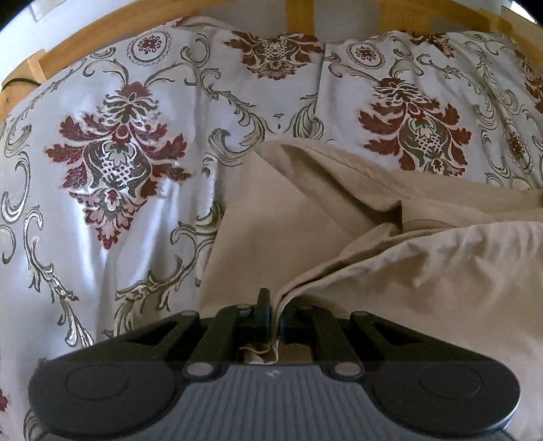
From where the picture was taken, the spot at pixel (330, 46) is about 32.7 cm away.
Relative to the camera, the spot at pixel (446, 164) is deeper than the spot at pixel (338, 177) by 4.2 cm.
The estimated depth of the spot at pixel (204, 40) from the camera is 28.5 cm.
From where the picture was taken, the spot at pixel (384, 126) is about 25.5 cm away.
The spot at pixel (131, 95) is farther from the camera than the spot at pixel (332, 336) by 15.7 cm.
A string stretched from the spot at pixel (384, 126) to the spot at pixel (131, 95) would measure 30.5 cm.
